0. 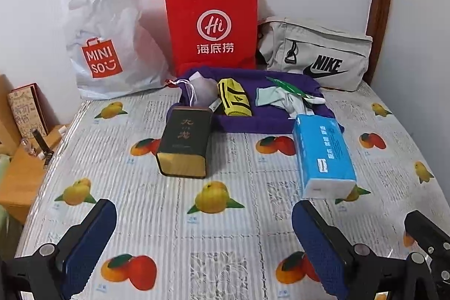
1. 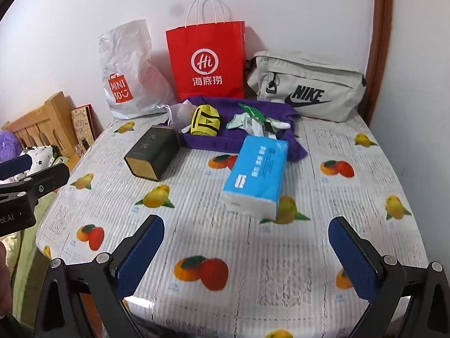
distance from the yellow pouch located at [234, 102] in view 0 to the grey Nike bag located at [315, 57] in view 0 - 0.28 m.
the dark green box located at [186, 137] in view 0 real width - 0.08 m.
